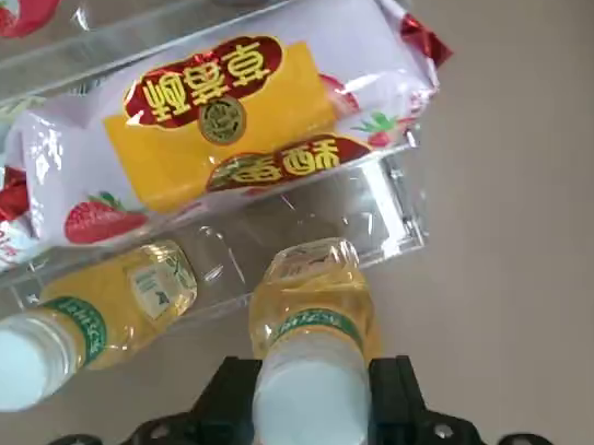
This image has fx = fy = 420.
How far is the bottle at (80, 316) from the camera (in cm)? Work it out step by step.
Actual size ≈ 5.5 cm
Endpoints: (61, 278), (105, 366)
Apparent size = √((105 - 61)² + (366 - 278)²) = 98 px
Depth = focal length × actual size / apparent size = 420 × 5.5 / 98 = 23.6 cm
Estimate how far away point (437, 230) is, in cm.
34.5
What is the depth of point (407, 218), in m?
0.342
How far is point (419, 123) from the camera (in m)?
0.331
